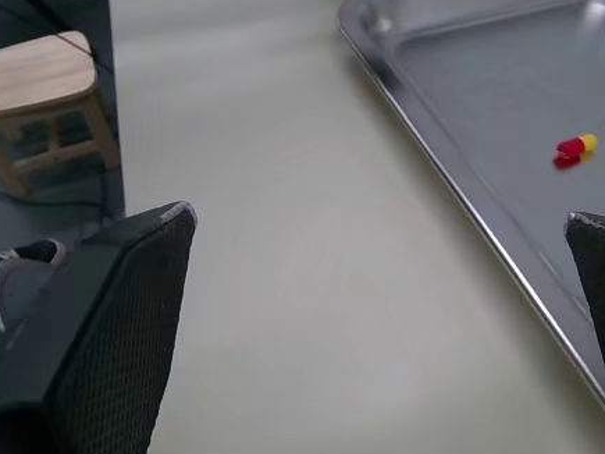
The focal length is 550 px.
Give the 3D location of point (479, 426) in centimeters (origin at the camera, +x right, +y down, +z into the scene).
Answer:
(5.2, 5.9, 16.0)

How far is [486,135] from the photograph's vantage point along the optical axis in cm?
24.2

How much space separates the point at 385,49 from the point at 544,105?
0.298 ft

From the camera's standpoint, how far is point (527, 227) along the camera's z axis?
0.206 metres

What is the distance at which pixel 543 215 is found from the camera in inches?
8.23

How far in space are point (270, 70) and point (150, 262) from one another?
234 mm

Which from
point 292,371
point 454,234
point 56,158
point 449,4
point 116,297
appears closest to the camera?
point 116,297

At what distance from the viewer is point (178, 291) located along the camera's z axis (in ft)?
0.313

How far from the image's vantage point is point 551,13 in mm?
308

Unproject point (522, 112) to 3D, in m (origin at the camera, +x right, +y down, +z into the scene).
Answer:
(0.106, -0.055, 0.251)

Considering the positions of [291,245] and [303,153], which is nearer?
[291,245]

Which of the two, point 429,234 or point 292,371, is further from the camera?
point 429,234

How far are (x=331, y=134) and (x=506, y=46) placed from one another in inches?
4.72

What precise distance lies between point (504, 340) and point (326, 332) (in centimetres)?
5.9

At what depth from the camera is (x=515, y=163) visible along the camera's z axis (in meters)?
0.229

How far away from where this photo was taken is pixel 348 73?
11.26 inches

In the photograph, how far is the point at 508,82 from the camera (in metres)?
0.267

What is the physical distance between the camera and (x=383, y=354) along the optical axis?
17.9cm

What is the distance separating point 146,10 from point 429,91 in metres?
0.204

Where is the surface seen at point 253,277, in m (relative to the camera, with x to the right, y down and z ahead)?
(-0.018, 0.019, 0.206)

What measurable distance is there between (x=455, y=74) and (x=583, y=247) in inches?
7.96

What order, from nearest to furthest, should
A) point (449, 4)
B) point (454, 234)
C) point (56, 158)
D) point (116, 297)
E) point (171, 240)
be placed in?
point (116, 297) → point (171, 240) → point (454, 234) → point (449, 4) → point (56, 158)

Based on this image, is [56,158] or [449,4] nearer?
[449,4]
